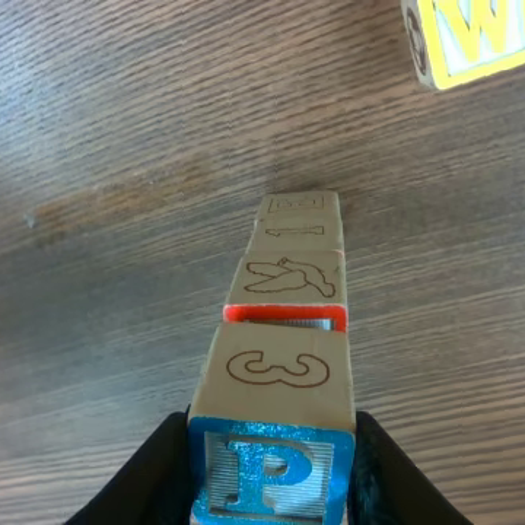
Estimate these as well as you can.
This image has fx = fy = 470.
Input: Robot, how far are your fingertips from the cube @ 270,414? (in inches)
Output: 0.5 inches.
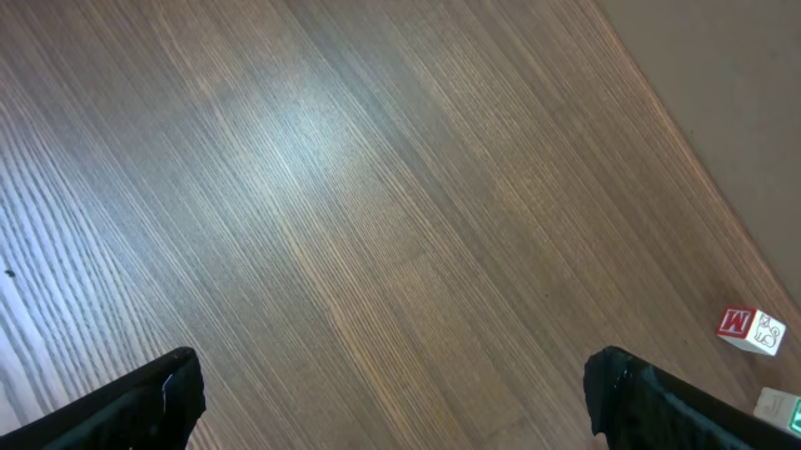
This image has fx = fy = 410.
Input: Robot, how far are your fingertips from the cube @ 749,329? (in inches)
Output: 15.6 inches.
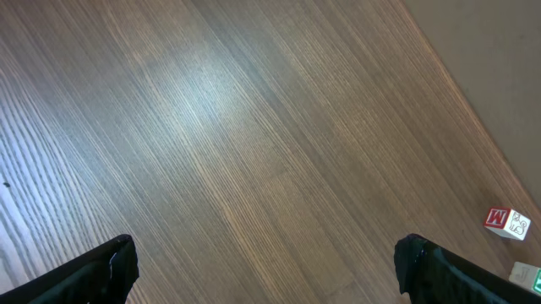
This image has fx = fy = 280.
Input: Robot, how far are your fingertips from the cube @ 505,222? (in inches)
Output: 15.8 inches.
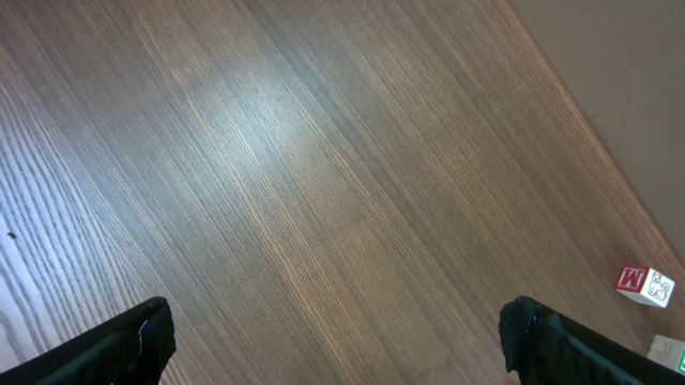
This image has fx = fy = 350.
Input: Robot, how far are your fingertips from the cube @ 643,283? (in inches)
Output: 15.8 inches.
